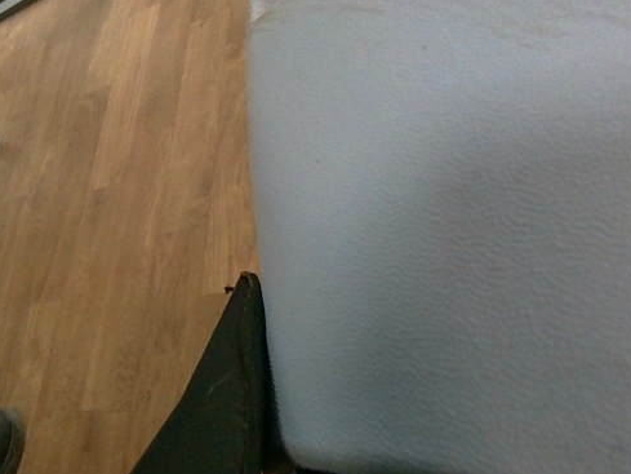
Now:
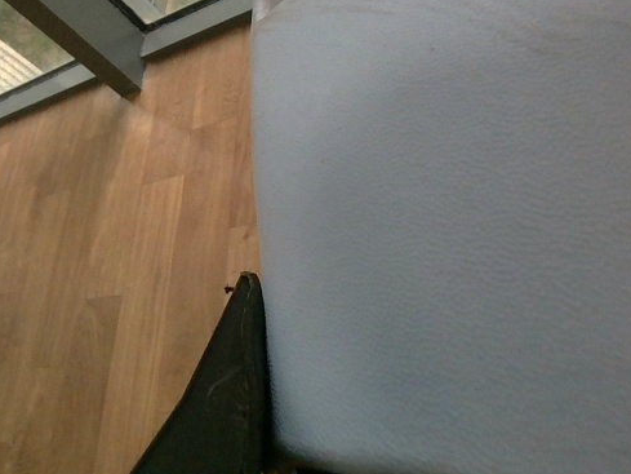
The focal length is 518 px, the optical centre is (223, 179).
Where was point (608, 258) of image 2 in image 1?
moved
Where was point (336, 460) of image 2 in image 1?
on the gripper
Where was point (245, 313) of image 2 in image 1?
on the gripper
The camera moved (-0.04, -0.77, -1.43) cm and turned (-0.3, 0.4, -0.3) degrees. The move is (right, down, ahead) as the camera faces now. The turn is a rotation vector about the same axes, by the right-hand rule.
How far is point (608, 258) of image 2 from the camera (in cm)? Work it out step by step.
Same point in image 1: it moved, so can't triangulate
Depth ≈ 6.4 cm
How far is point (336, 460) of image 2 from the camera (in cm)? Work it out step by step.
Same point in image 1: it moves with the camera, so can't triangulate
Depth ≈ 6.1 cm
